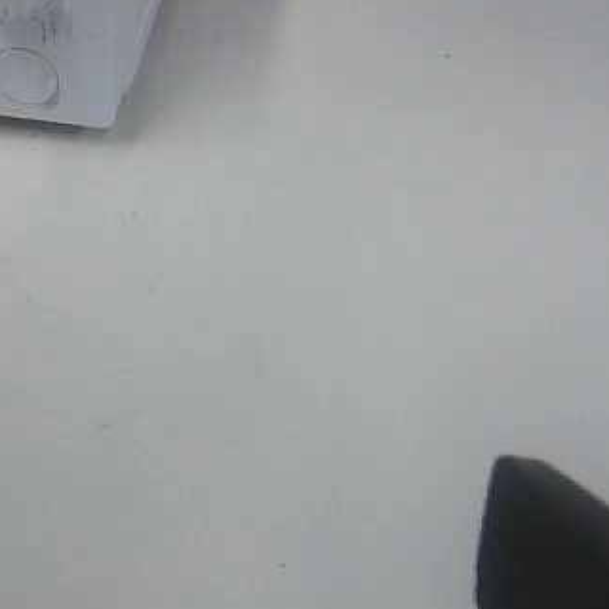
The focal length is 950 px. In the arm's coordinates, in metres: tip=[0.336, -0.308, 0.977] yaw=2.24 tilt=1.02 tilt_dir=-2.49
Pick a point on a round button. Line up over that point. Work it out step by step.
Round button: pixel (25, 75)
Spot straight below the gripper: below the image
Gap right in the image ≈ -0.081 m
Gap up in the image ≈ 0.344 m
Image right, in the arm's axes = (cos(yaw), sin(yaw)) = (cos(2.24), sin(2.24)) = (-0.620, 0.784)
Image up, in the arm's axes = (-sin(yaw), cos(yaw)) = (-0.784, -0.620)
Move = gap right × image right + gap up × image up = -0.081 × (-0.620, 0.784) + 0.344 × (-0.784, -0.620) = (-0.219, -0.277) m
Goal = tip + move = (0.336, -0.308) + (-0.219, -0.277) = (0.117, -0.585) m
Distance to move = √((-0.219)² + (-0.277)²) = 0.353 m
Lined up to begin with (within 0.02 m)? 0.353 ≥ 0.02, so no
